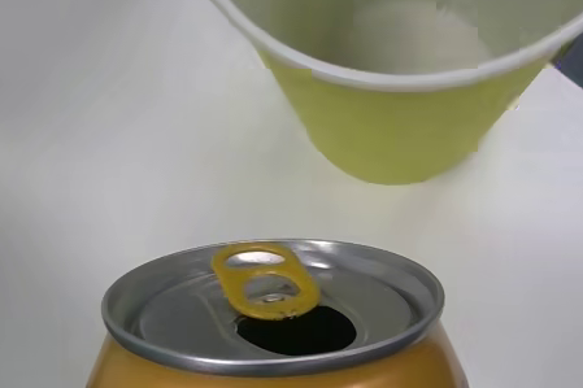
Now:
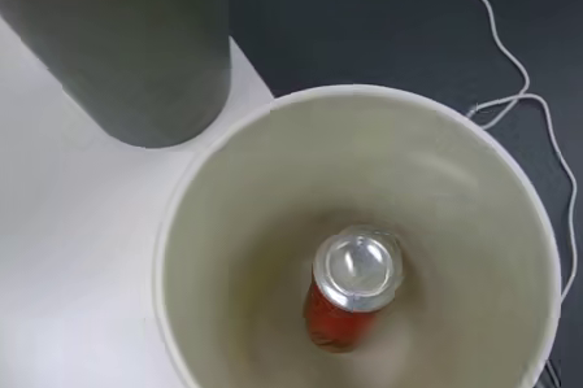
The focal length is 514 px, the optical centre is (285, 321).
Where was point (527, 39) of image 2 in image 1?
out of view
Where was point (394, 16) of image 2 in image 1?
out of view
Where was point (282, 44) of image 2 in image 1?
out of view
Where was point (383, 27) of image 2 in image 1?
out of view
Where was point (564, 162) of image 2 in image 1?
out of view
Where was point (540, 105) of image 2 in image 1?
out of view
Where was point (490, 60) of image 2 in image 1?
out of view
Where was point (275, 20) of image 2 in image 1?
out of view
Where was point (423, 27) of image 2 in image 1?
out of view
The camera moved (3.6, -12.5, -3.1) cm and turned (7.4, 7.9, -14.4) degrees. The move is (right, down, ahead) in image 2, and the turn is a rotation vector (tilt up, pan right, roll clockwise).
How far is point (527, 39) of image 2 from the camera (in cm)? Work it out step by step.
In image 1: out of view, so can't triangulate
Depth by eye ≈ 122.1 cm
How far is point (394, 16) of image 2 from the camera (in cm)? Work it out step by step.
In image 1: out of view, so can't triangulate
Depth by eye ≈ 120.5 cm
